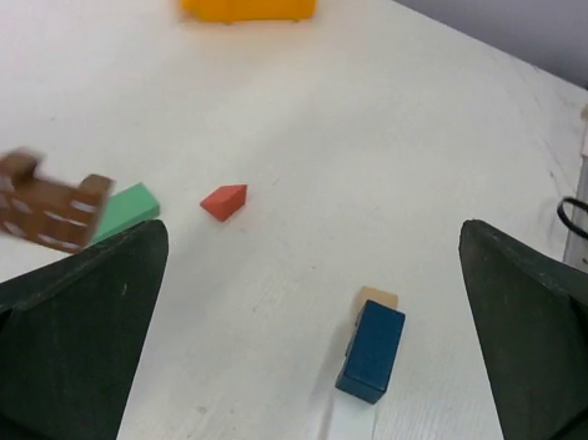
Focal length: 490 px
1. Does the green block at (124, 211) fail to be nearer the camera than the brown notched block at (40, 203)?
Yes
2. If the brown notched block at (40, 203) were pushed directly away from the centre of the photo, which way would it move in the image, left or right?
Left
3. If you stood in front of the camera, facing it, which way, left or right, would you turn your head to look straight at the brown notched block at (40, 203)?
Right
